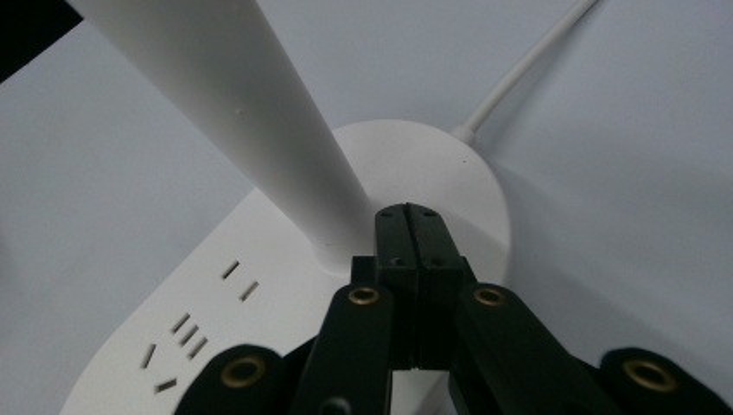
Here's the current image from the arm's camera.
| depth to the point at 533,346 | 55 millimetres |
| depth reading for the point at 637,132 | 145 millimetres |
| measured depth of the point at 367,97 | 201 millimetres |
| camera-to-point at 403,396 distance | 84 millimetres |
| estimated depth of the point at 471,355 | 63 millimetres |
| nearer to lens (the point at 521,139 / the point at 120,277) | the point at 521,139 |
